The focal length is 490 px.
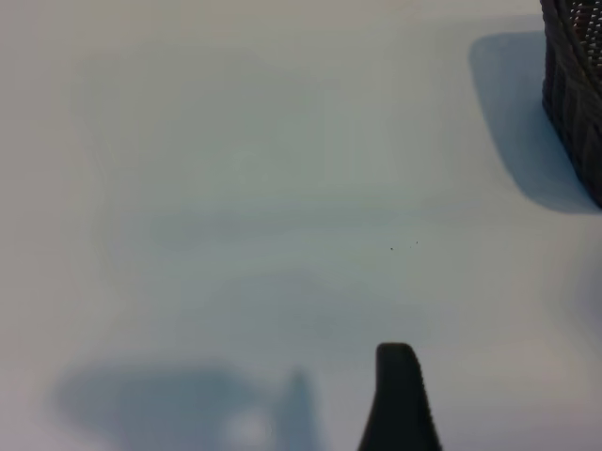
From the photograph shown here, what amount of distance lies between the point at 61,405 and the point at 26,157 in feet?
0.596

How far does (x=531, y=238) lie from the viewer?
0.331 meters

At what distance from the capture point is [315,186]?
1.140 feet

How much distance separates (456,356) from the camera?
0.289 meters

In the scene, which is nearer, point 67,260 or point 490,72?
point 67,260

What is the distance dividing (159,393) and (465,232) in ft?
0.713

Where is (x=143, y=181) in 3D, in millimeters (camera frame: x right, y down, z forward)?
(-116, -22, 346)

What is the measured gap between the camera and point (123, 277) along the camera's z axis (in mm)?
309

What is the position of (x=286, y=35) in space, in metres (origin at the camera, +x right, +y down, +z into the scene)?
(-0.018, -0.156, 0.427)

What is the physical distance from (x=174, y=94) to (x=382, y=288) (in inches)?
8.83

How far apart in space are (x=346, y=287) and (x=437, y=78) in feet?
0.666

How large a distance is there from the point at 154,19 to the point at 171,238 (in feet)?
0.729

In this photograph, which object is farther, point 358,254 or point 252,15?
point 252,15

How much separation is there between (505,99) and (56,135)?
1.147 feet

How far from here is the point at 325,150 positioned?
36.4 cm

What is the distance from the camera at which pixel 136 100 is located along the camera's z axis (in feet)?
1.261

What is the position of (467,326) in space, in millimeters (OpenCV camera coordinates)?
(98, 69, 298)

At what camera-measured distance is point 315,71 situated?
0.406m

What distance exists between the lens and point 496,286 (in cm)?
31.2

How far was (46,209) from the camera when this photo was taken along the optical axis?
333mm

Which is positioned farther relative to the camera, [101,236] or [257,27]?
[257,27]
